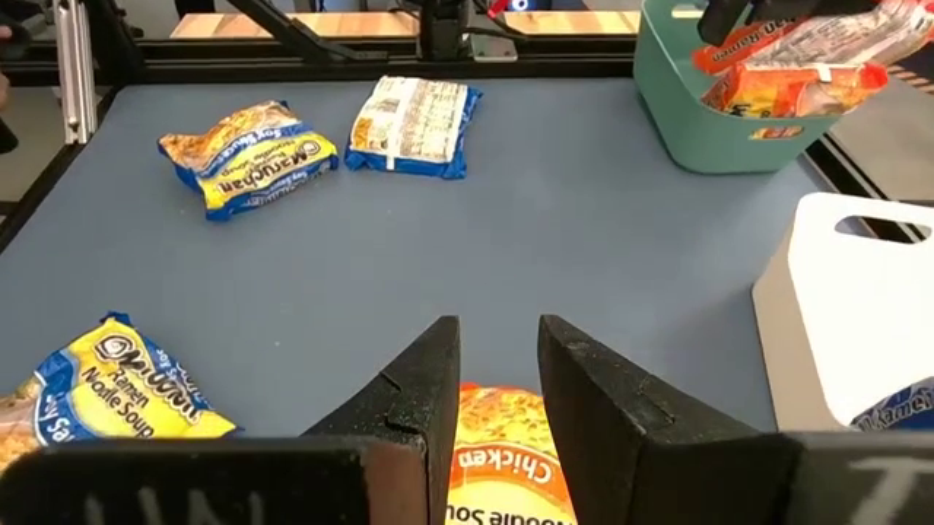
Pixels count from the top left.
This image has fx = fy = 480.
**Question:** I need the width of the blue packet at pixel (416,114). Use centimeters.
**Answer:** I'd put it at 10.3 centimeters.

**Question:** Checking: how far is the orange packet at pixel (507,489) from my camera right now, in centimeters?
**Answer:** I'd estimate 22.6 centimeters.

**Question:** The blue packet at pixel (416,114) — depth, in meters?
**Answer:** Its depth is about 0.455 meters.

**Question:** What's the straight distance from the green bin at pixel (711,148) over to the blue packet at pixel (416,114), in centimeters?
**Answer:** Looks like 27.0 centimeters.

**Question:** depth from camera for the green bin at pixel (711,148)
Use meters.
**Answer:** Its depth is about 0.421 meters.

